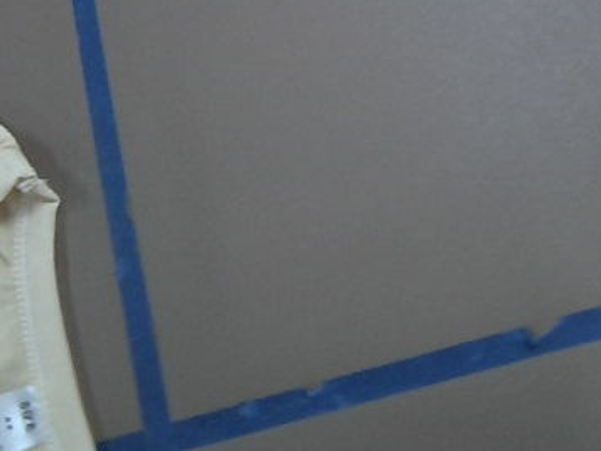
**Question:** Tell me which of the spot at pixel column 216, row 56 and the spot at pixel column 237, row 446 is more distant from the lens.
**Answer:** The spot at pixel column 216, row 56.

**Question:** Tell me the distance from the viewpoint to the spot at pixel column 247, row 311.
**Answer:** 27.2 centimetres.

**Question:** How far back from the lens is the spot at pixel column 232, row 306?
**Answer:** 27.4 centimetres.

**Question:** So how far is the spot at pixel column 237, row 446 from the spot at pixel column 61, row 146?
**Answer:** 13.4 centimetres.

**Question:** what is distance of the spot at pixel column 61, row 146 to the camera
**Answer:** 30.6 centimetres.

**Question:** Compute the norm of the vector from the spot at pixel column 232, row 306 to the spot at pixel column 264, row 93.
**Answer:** 8.2 centimetres.

